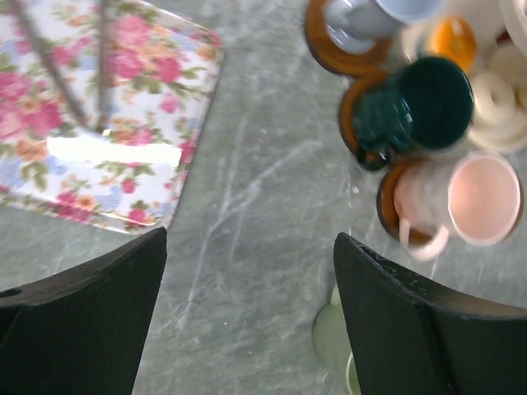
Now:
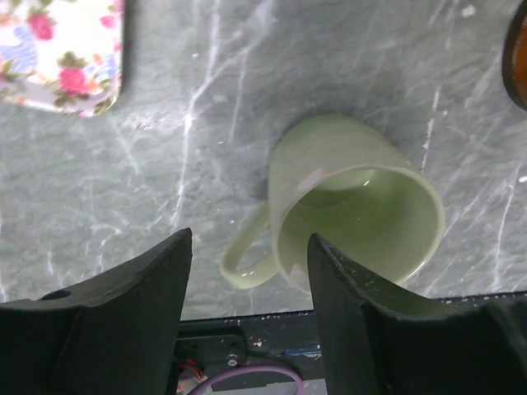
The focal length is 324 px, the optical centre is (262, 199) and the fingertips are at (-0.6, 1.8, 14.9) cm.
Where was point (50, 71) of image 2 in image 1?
[124, 210]
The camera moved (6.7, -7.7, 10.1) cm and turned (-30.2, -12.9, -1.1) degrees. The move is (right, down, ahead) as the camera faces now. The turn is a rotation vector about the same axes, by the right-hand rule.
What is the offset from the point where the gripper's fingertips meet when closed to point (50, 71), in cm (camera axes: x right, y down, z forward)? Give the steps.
In image 1: (124, 210)
Lens distortion: small
Without the rotation = (124, 210) rotated by (30.2, 12.9, 1.1) degrees = (195, 28)
Shift in x = 195 - 50 = 145 px
Pixels from centre = 195 - 262 = -67 px
Depth = (focal length * move right - pixels from centre * move ahead) / shift = (324 * 6.7 - (-67) * 10.1) / 145 = (2170.8 - (-676.7)) / 145 = 2847.5 / 145 = 19.6 cm
Right of the camera ≈ -13.0 cm
Down from the camera ≈ -7.9 cm
From the fingertips = (right, down, depth) - fingertips = (-13.0, -7.9, 19.6) - (-0.6, 1.8, 14.9) = (-12.4, -9.7, 4.7) cm
Between the fingers? no
